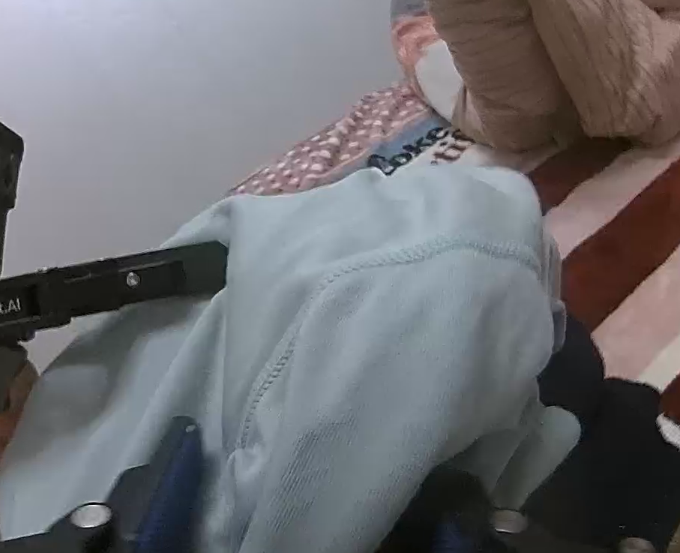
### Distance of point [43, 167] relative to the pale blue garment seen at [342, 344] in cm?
197.0

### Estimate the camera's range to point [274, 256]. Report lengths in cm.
13.7

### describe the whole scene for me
a light blue piece of fabric with a visible seam fills much of the view, with black gripper parts around it. behind it are a striped red, pink and cream cloth, a pinkish-beige bundle of fabric and some patterned fabric with lettering. a plain pale grey surface takes up the upper left.

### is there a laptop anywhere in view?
no, there's no laptop in view.

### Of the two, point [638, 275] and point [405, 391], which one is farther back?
point [638, 275]

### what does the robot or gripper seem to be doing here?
it seems to be handling a piece of clothing, maybe picking it up or folding it.

